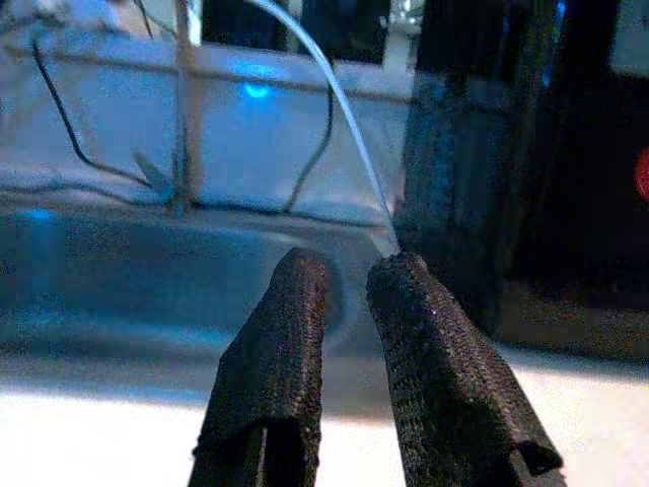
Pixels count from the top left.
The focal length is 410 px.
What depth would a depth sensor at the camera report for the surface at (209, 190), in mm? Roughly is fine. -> 610
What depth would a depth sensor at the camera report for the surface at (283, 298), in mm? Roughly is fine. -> 78
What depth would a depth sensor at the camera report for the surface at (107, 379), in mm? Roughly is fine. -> 171
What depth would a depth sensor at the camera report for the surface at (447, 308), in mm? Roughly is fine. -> 75
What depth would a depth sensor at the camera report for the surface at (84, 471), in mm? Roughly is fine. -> 128
